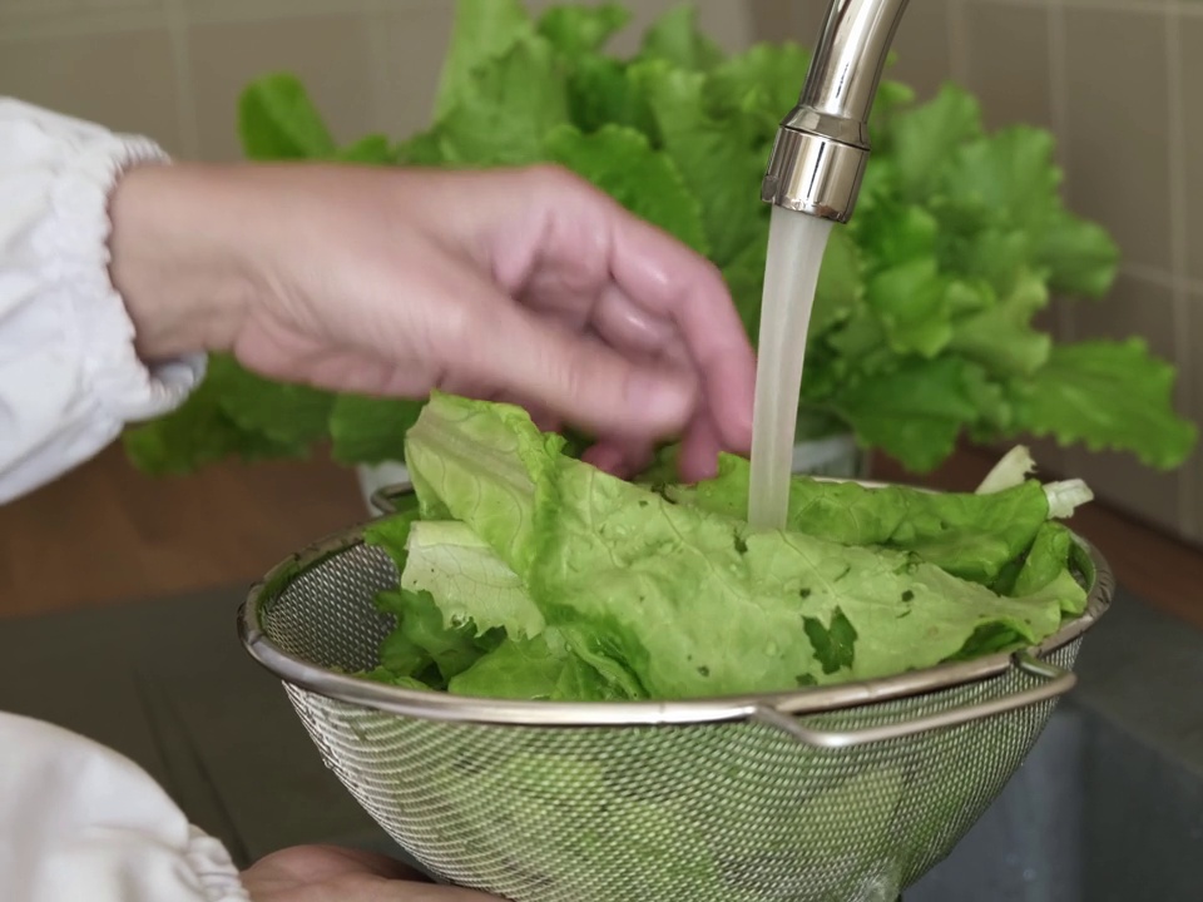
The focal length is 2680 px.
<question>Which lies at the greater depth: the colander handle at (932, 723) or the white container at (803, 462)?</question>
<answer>The white container.</answer>
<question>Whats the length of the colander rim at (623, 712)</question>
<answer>20.5 centimeters.</answer>
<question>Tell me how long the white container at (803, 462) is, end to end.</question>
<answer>20.6 centimeters.</answer>
